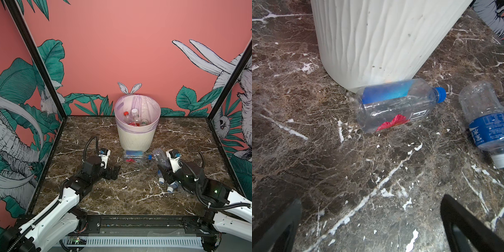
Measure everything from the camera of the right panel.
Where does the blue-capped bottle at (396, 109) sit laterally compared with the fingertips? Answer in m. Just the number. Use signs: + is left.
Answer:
-0.044
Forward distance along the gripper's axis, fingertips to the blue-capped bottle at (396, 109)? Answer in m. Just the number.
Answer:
0.142
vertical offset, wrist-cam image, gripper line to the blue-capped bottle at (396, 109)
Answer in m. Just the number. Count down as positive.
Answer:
-0.005
